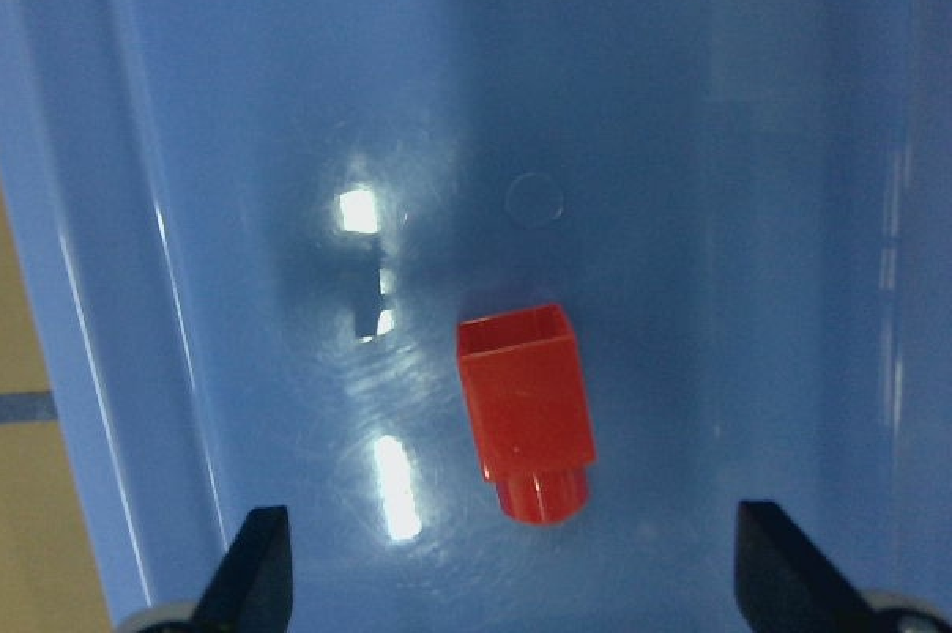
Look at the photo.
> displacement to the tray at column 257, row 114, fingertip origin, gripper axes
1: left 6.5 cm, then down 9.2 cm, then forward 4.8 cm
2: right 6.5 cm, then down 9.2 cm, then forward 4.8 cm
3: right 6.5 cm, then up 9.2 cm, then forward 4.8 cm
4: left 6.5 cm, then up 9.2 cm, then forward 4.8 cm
4
